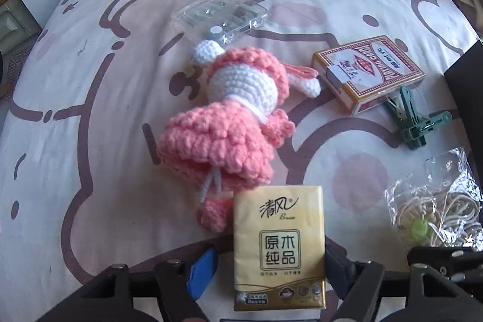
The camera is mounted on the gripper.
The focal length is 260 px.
- grip width for the gold rectangular tissue packet (inches): 1.9
- spatial distance the tan box near (x=364, y=73) to the gold rectangular tissue packet near (x=278, y=222) (inches): 5.4
- farther item, the gold rectangular tissue packet vs the tan box near (x=364, y=73): tan box
